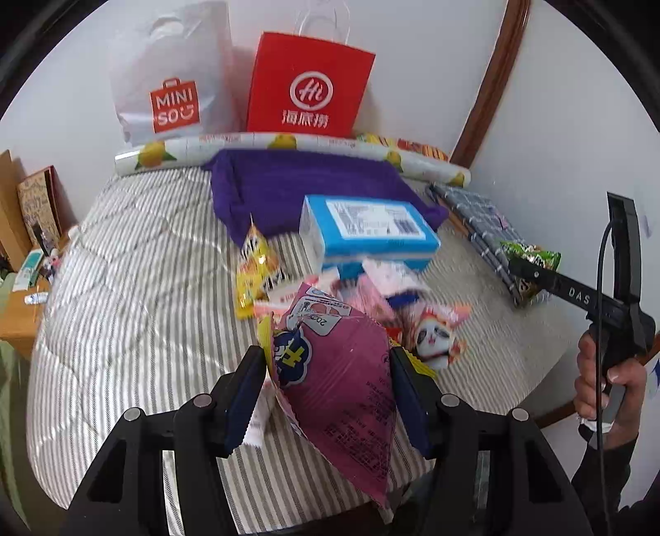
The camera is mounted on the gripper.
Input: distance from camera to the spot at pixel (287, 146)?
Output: 16.4 inches.
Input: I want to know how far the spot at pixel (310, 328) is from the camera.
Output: 4.1 inches.
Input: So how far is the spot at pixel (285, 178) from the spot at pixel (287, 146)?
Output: 2.9 inches.
